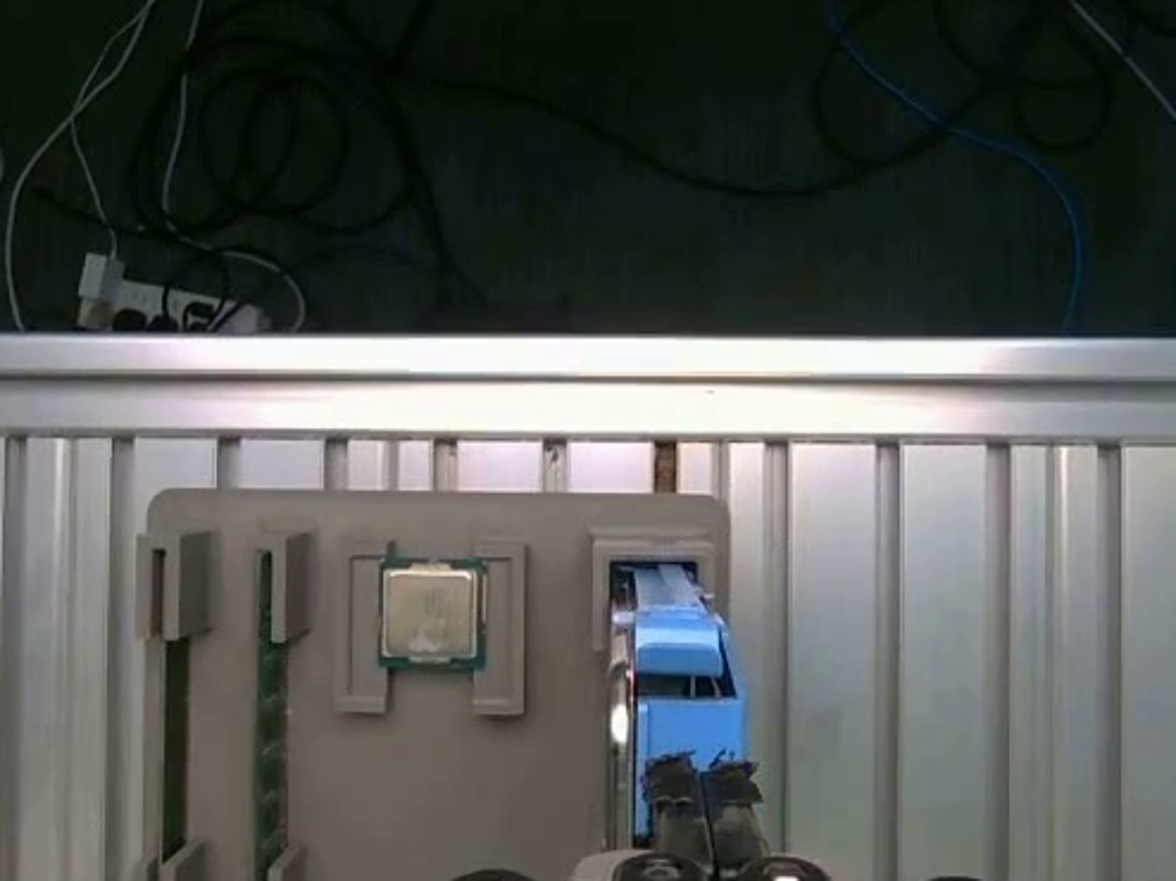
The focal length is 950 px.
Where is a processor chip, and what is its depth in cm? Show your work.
Location: (434, 598)
Edge pixels: (432, 563), (432, 665)
Size in the image = 665 − 563 = 102 px
True size ≈ 3.5 cm
Depth = focal length × true size / size in the image = 950 × 3.5 / 102 = 32.6 cm
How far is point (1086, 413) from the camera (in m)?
0.34
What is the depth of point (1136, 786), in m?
0.33
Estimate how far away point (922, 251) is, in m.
1.14
